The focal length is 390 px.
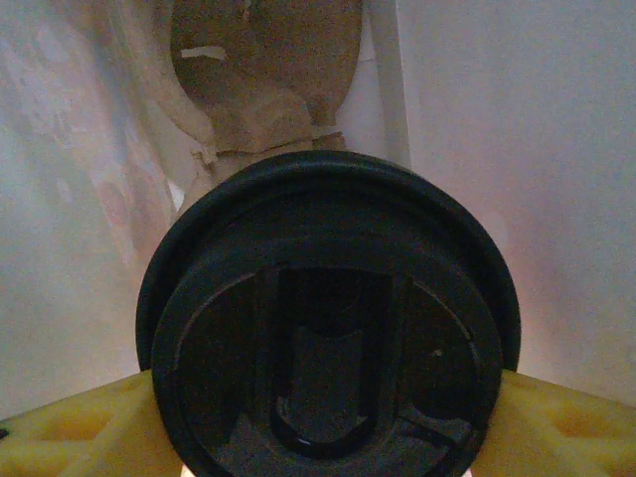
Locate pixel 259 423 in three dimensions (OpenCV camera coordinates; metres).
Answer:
(-0.012, 0.037, 0.078)

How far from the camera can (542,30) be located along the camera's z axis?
6.41 inches

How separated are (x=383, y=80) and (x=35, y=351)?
239mm

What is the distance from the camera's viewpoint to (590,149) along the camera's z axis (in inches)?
7.04

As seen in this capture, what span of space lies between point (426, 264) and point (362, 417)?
0.112 ft

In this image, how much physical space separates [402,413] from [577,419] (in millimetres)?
32

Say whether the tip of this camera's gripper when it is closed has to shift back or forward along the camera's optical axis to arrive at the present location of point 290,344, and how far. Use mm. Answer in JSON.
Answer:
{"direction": "back", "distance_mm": 19}

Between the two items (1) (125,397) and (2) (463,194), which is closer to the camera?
(1) (125,397)

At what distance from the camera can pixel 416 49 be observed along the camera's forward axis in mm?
166

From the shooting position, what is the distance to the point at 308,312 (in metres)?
0.07

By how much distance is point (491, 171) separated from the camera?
18.3cm

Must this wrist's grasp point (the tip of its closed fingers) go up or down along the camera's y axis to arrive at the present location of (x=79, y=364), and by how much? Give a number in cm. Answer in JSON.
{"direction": "down", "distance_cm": 3.6}

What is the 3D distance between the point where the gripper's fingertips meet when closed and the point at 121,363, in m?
0.18

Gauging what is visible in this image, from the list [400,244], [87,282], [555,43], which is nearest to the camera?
[400,244]

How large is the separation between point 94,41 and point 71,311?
0.14 metres

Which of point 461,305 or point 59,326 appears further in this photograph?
point 59,326

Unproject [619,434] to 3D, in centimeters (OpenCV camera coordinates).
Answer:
(4.9, 3.1, 6.3)

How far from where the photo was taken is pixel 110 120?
17.8 cm

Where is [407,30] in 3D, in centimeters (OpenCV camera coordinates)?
(3.8, -9.0, 16.4)

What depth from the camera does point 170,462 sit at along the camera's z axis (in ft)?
0.27

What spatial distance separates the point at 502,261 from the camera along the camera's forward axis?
8.3 centimetres

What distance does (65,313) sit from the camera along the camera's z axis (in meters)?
0.21

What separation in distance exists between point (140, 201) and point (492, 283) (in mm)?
167

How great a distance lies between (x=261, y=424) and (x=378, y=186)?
0.05 meters

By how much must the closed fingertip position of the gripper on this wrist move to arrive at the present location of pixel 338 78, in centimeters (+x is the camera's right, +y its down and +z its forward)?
(0.7, -10.5, 7.3)

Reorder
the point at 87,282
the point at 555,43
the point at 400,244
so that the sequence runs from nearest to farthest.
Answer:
1. the point at 400,244
2. the point at 555,43
3. the point at 87,282
